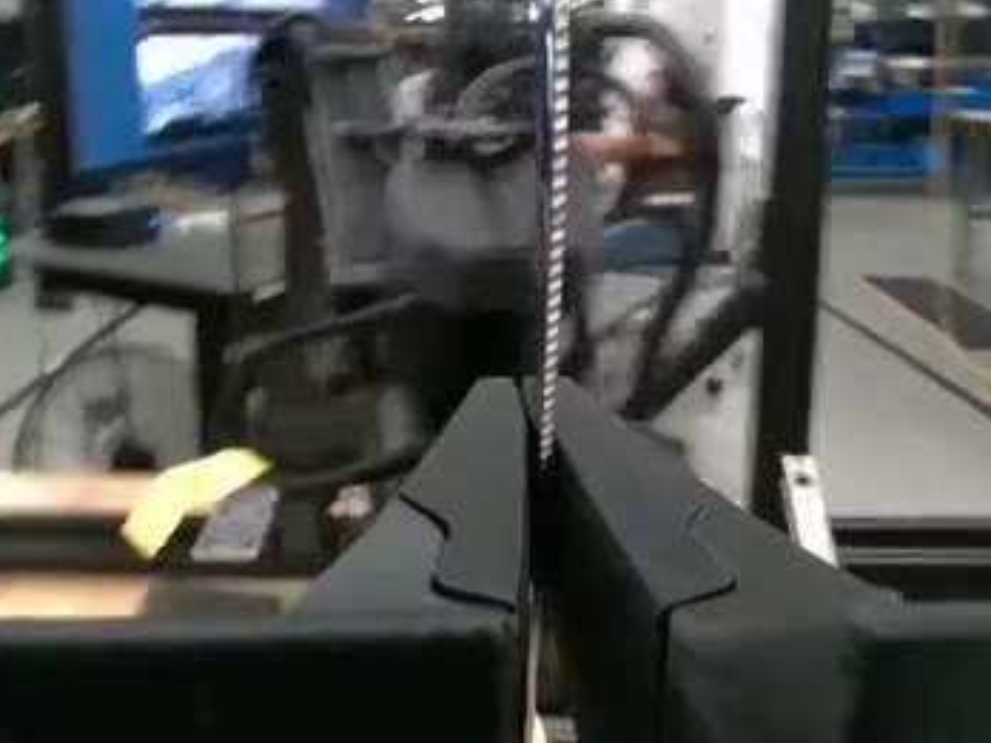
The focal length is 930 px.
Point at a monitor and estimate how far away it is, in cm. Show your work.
Location: (189, 64)
Edges: (197, 36), (200, 125)
Size in the image = √((200 - 197)² + (125 - 36)²) = 89 px
Actual size ≈ 12.4 cm
Distance from the camera = focal length × actual size / size in the image = 930 × 12.4 / 89 = 129.6 cm
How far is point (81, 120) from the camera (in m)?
1.133
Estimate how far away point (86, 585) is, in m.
0.703
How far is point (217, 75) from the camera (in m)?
1.345
